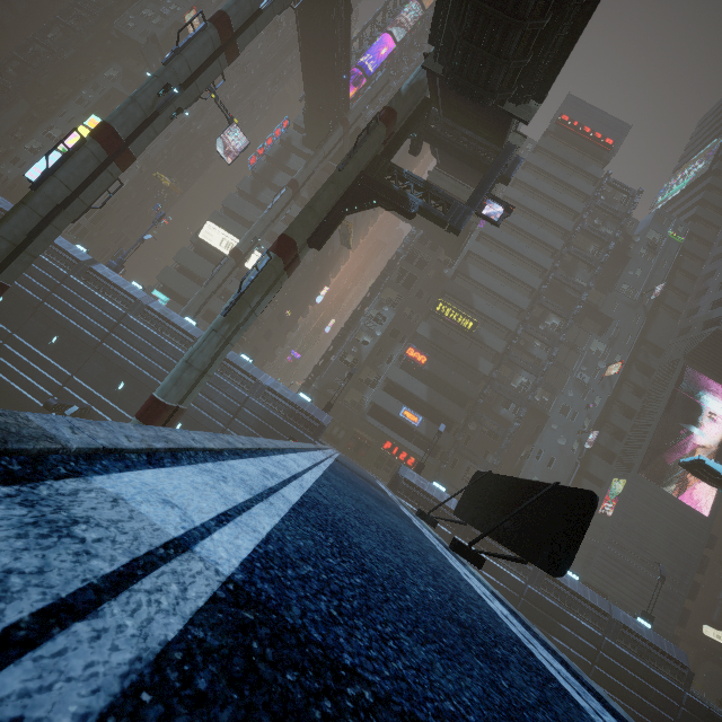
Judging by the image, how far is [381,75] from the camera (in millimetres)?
38500

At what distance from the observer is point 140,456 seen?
6.55ft

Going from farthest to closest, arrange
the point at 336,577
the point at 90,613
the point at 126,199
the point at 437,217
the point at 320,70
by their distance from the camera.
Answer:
the point at 126,199 > the point at 320,70 > the point at 437,217 > the point at 336,577 > the point at 90,613

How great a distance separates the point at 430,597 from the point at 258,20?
2940 centimetres

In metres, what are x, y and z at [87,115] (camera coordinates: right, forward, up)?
(-38.01, 50.16, 34.09)

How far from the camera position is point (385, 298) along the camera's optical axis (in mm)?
41750

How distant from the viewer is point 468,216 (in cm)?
1866

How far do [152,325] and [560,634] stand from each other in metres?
37.3

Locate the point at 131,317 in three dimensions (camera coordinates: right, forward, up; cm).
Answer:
(-1810, 2847, 343)

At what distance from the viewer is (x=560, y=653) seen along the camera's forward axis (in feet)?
14.5

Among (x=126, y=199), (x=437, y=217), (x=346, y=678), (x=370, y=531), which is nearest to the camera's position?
(x=346, y=678)

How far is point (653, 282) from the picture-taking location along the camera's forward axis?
45.3 m

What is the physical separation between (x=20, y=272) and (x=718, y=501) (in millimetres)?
60864

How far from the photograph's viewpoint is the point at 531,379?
137 feet

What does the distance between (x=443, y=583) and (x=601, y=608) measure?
30733mm

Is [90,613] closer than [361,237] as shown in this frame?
Yes

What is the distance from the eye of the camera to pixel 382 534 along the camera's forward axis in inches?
182

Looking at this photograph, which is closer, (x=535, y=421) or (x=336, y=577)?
(x=336, y=577)

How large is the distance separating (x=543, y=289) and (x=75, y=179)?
42950 millimetres

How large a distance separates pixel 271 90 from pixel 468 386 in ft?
203

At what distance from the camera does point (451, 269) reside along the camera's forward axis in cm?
4475

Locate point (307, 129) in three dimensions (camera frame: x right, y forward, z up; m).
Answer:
(-6.43, 43.34, 27.83)

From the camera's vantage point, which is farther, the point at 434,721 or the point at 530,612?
the point at 530,612
